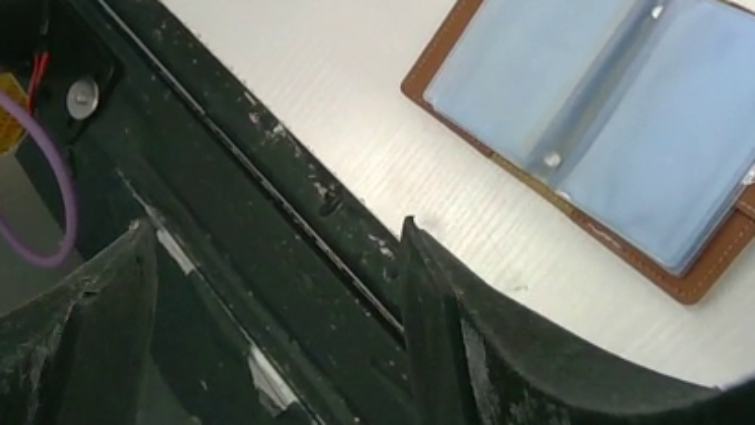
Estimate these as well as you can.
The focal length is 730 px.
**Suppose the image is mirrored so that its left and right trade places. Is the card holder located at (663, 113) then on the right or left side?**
left

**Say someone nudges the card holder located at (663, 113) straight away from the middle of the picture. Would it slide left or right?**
right

